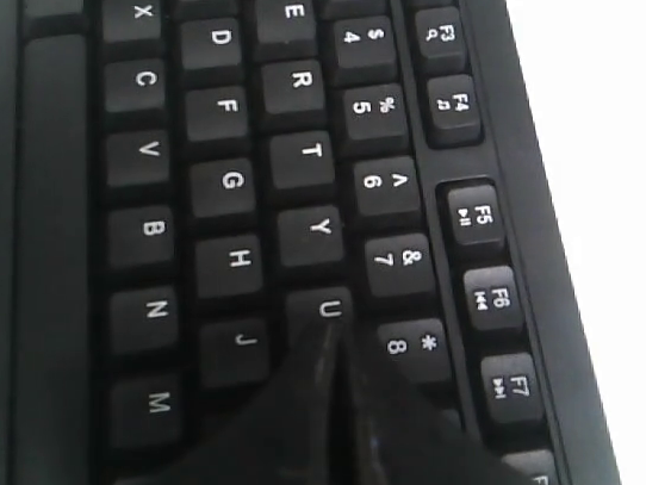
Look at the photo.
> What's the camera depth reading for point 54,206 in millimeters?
139 millimeters
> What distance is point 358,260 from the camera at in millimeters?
134 millimeters
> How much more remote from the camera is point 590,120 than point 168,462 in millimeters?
34 millimeters
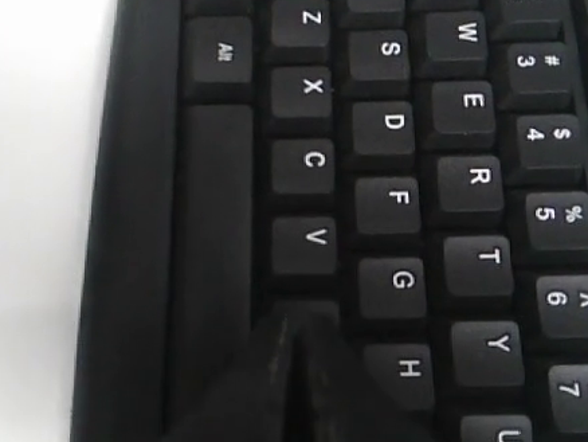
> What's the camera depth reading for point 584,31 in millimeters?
166 millimeters
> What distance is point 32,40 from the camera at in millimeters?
183 millimeters
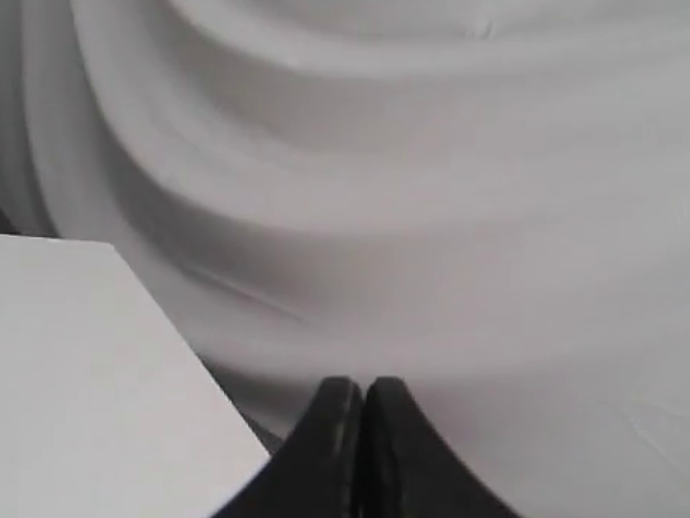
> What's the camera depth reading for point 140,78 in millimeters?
1006 millimeters
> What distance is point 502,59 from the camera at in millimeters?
721 millimeters
